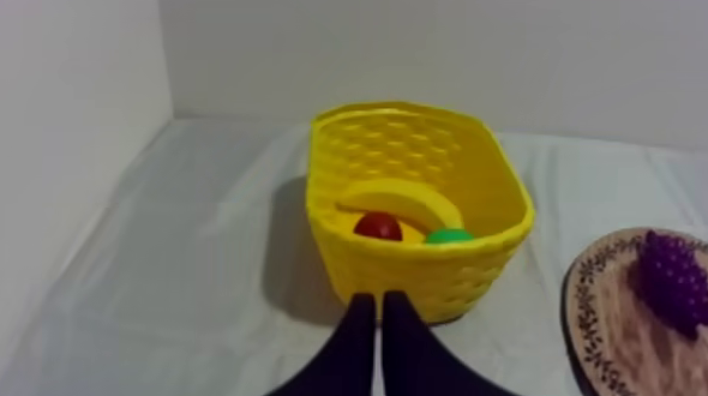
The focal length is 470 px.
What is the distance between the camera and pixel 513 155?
2.108 feet

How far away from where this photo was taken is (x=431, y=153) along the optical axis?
0.528m

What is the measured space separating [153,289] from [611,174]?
2.020ft

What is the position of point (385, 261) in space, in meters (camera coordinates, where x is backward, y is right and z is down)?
(-0.337, 0.023, 0.046)

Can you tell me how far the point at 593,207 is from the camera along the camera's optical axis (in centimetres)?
54.2

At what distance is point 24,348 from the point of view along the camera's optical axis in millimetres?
363

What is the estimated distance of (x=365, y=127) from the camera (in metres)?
0.517

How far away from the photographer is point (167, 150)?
66.0 centimetres

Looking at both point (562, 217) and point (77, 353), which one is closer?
point (77, 353)

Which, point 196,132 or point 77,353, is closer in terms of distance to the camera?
point 77,353

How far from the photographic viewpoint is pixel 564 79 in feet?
2.101

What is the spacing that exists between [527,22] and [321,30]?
0.984 ft

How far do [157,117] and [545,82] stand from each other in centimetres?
60.3

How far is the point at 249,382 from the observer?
356mm

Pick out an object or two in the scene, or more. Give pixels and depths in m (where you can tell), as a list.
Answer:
- board [631, 361]: 0.350 m
- grapes [673, 279]: 0.389 m
- banana [400, 198]: 0.514 m
- small red fruit [379, 227]
- green fruit [450, 237]
- basket [409, 273]: 0.346 m

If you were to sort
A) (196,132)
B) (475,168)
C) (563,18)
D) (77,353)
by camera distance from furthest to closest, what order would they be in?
(196,132) → (563,18) → (475,168) → (77,353)

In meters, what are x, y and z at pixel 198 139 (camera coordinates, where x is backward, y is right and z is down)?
(-0.687, -0.240, -0.090)

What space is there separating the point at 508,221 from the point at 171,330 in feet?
1.078
